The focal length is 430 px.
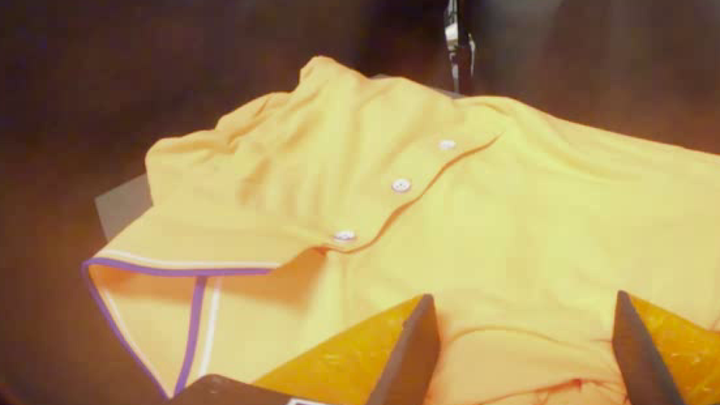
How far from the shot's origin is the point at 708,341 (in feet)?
0.29

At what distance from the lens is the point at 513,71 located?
1.604ft

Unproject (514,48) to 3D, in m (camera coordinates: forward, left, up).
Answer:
(0.466, -0.181, 0.216)

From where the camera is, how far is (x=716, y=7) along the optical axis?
0.917ft

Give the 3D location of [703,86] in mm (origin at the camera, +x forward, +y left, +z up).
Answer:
(345, -376, 144)

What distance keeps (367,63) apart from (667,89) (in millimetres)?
355

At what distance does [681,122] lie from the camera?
395 mm

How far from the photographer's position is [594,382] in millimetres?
123

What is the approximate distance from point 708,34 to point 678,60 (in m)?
0.05

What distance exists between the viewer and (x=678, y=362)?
0.09 metres

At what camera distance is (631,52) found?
39.8 centimetres

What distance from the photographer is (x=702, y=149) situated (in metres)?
0.39

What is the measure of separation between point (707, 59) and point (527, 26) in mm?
222

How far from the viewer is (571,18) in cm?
40.8

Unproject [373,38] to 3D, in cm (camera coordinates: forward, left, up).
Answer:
(42.3, -0.5, 19.3)
